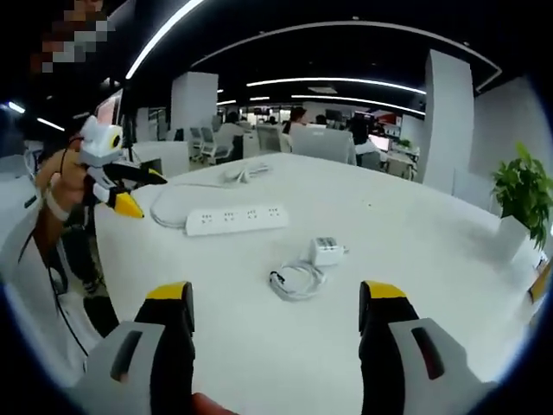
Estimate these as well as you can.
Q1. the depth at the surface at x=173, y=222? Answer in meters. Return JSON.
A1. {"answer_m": 0.361}

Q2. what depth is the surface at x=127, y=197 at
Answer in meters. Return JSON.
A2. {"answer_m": 0.191}

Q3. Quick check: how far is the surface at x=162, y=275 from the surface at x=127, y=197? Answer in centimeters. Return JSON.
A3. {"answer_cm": 12.7}

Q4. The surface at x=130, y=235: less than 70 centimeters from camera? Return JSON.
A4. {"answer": true}

